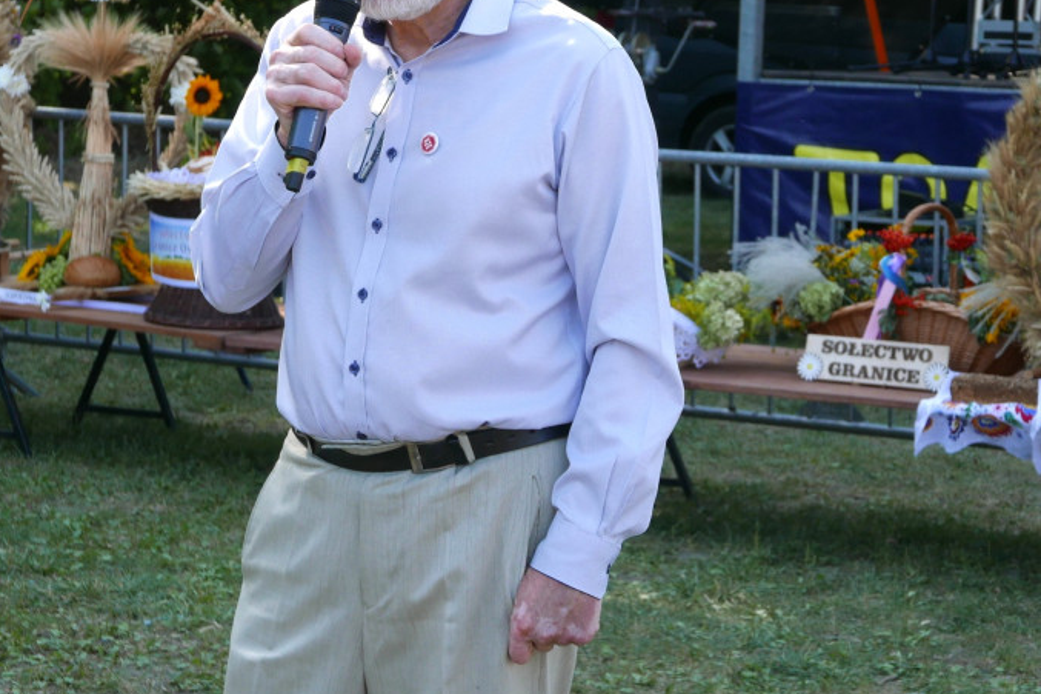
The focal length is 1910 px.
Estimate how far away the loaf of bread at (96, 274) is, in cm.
685.2
